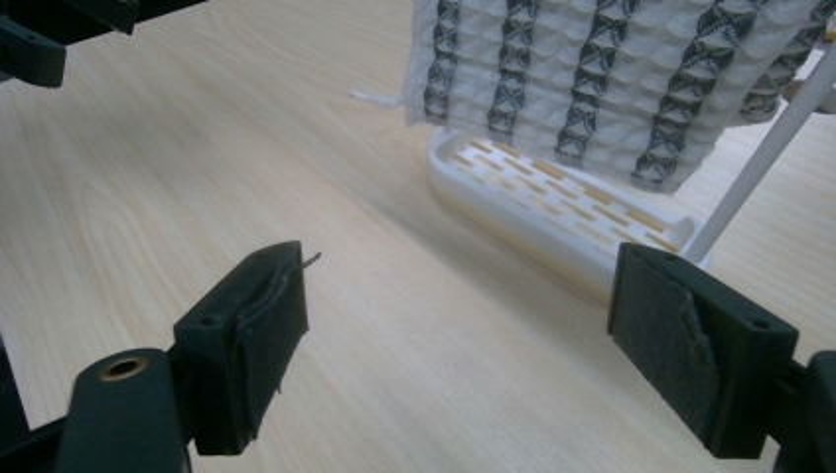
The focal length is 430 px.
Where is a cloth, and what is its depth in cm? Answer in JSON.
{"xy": [610, 67], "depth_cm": 16.0}
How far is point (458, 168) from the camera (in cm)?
27.1
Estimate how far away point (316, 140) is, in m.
0.315
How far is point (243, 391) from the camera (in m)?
0.069
